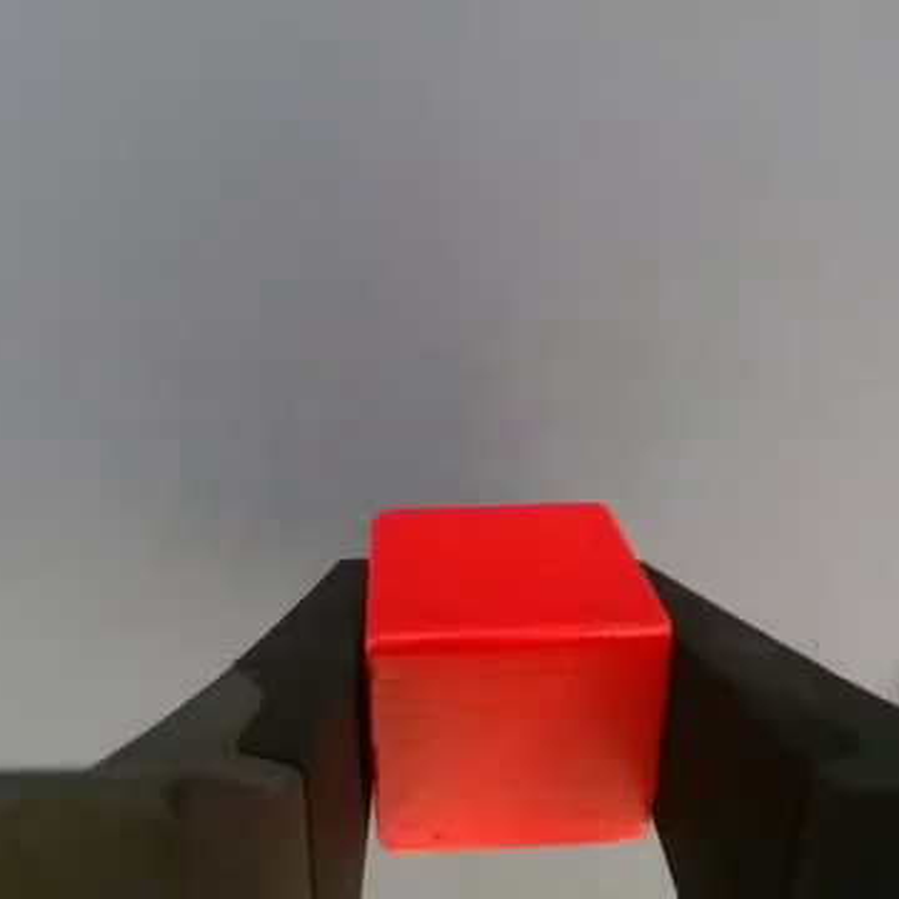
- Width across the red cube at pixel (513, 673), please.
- 1.2 inches
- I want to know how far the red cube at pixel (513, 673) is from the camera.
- It's roughly 3.0 inches from the lens.
